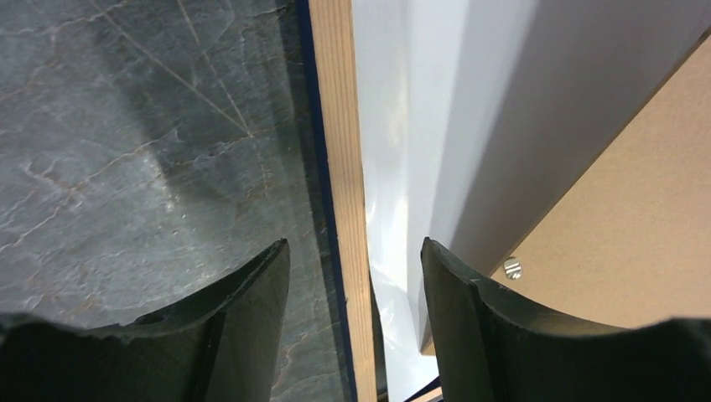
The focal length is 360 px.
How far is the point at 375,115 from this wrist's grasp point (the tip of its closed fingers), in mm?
63

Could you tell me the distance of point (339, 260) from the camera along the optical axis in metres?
0.185

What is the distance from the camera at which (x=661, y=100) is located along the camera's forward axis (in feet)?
0.397

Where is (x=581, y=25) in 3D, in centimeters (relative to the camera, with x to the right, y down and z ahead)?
(11.6, -9.4, 18.9)

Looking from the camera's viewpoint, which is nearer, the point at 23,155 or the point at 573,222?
the point at 23,155

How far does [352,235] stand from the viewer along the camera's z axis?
178mm

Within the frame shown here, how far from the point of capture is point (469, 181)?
0.722ft

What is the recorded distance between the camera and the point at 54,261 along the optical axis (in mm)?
144

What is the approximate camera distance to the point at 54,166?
12.8cm

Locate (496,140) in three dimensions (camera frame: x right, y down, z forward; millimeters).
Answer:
(79, -36, 211)

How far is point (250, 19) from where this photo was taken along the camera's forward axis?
0.129 m

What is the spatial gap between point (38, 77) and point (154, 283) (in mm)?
94

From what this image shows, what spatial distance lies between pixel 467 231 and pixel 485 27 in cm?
12.7

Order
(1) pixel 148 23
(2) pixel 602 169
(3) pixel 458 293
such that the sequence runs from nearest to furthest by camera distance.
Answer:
(3) pixel 458 293 → (1) pixel 148 23 → (2) pixel 602 169

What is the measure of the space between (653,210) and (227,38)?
0.620 feet

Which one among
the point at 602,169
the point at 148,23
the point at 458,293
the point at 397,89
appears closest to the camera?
the point at 458,293

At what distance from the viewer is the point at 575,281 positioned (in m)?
0.200

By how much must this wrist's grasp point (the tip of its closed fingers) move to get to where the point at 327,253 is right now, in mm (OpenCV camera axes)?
(-17, 10, 53)

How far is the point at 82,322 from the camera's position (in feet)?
0.534

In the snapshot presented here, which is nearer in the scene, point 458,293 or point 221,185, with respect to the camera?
point 458,293

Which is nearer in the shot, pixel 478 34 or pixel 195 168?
pixel 195 168

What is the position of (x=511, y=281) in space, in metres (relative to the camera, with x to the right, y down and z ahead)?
(0.084, 0.044, 0.203)

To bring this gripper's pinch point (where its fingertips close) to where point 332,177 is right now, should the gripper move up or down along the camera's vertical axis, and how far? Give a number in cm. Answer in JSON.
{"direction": "up", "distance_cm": 2.9}

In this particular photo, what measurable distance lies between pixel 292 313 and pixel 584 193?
0.166 meters

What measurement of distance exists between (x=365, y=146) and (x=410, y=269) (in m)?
0.101

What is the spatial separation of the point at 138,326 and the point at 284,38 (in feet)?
0.363

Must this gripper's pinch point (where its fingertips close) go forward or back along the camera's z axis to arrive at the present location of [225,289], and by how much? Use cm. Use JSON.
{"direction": "back", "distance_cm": 5.7}
